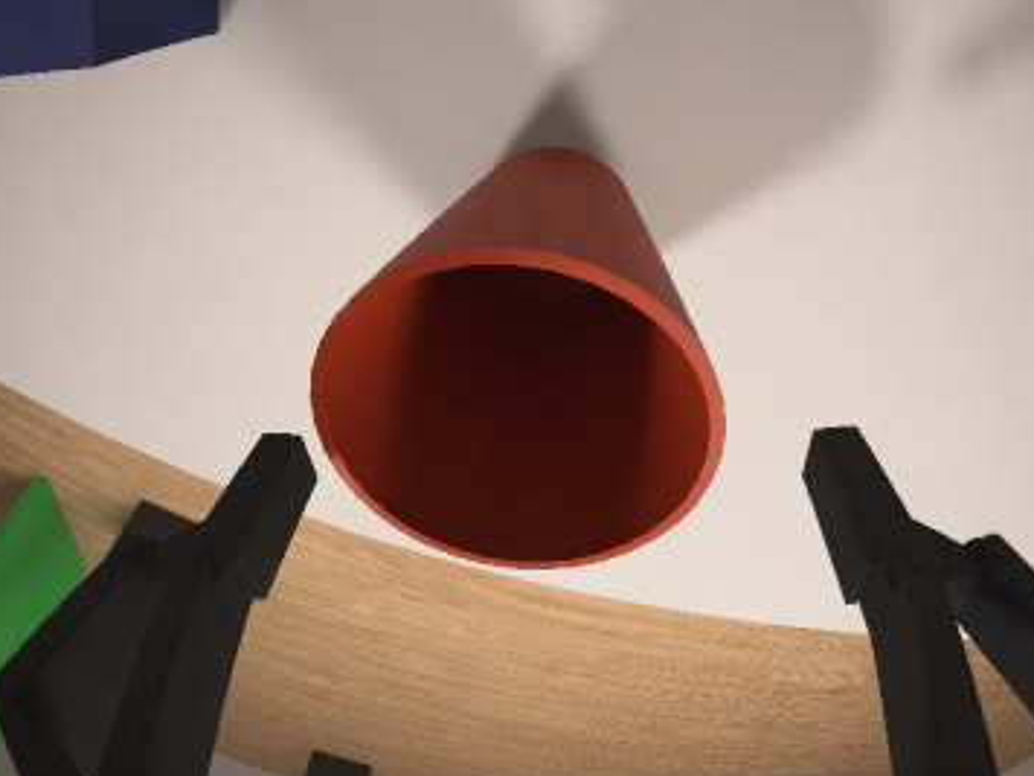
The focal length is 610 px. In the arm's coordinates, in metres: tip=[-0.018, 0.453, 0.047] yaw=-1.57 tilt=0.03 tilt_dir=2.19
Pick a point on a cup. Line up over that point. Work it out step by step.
Cup: at (524, 376)
Spot straight below the gripper: (575, 241)
Offset right in the picture ≈ -0.015 m
Offset up in the picture ≈ -0.027 m
Picture right, in the arm's axes = (cos(yaw), sin(yaw)) = (cos(-1.57), sin(-1.57)) = (0.001, -1.000)
Picture up, in the arm's axes = (-sin(yaw), cos(yaw)) = (1.000, 0.001)
Move = offset right * picture right + offset up * picture up = -0.015 * (0.001, -1.000) + (-0.027) * (1.000, 0.001) = (-0.027, 0.015) m
New position = tip + move = (-0.018, 0.453) + (-0.027, 0.015) = (-0.045, 0.468) m
Length of the move = sqrt((-0.027)^2 + 0.015^2) = 0.031 m
Lined up to begin with (within 0.02 m)? 0.031 >= 0.02, so no
